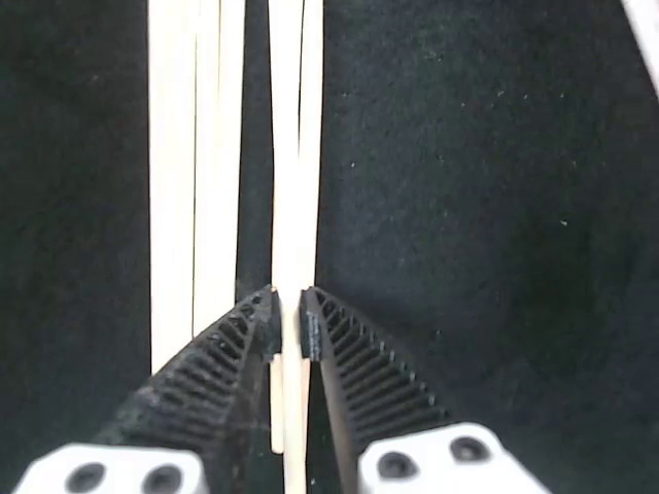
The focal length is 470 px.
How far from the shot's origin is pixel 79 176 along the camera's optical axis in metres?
0.13

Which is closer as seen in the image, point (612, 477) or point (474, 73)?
point (474, 73)

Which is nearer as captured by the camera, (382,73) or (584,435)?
(382,73)

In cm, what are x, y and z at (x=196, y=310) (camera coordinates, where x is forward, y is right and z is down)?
(13.4, -3.7, 2.0)

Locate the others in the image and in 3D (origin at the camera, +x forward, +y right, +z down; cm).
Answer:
(189, 155), at (12.8, -3.6, -2.3)

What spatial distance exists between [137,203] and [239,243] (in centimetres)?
3.1

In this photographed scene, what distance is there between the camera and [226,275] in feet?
0.44

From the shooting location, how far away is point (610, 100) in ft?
0.46

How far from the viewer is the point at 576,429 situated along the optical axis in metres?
0.16

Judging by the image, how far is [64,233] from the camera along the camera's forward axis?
132 millimetres

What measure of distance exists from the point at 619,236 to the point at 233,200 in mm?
120

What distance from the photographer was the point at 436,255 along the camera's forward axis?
14.3 centimetres

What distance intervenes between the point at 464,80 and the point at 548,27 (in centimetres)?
2.8

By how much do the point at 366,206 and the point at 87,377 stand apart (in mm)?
98

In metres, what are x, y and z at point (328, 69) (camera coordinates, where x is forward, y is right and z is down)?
(0.130, 0.002, -0.048)

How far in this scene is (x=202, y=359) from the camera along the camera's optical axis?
99 millimetres

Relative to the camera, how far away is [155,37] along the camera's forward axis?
0.12 m
